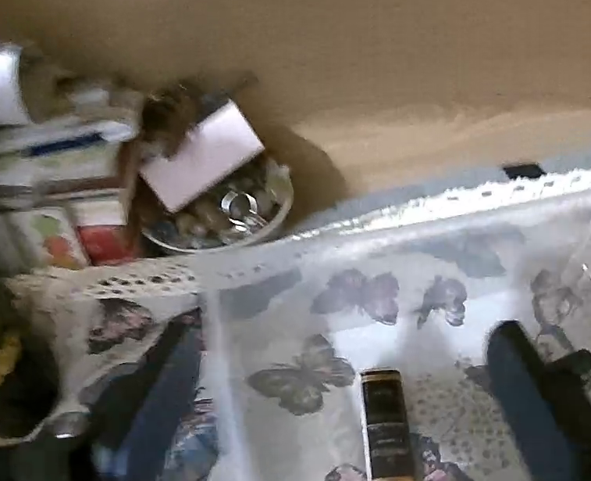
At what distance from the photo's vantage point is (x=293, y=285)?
0.31m

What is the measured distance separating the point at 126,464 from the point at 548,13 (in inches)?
16.63

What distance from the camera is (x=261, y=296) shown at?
1.005ft

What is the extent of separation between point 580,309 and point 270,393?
208 millimetres

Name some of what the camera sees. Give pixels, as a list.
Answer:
- clear plastic bag [423, 294]

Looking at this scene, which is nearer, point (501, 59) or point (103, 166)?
point (103, 166)

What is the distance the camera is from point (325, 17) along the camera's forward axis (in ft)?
1.02

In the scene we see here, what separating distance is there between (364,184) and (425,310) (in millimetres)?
154

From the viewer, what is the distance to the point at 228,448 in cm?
22.9

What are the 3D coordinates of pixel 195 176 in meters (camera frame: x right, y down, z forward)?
(-0.061, -0.038, 0.287)

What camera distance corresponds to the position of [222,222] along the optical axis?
0.30m

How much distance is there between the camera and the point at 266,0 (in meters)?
0.30

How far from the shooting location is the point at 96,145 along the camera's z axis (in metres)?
0.23

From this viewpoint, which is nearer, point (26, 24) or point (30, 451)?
point (30, 451)

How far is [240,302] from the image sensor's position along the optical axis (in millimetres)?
301

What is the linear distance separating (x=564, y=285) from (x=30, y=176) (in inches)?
13.29

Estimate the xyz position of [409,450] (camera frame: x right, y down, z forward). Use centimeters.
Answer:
(5.3, 10.3, 21.3)

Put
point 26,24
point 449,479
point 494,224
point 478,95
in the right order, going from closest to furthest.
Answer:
point 449,479, point 26,24, point 494,224, point 478,95
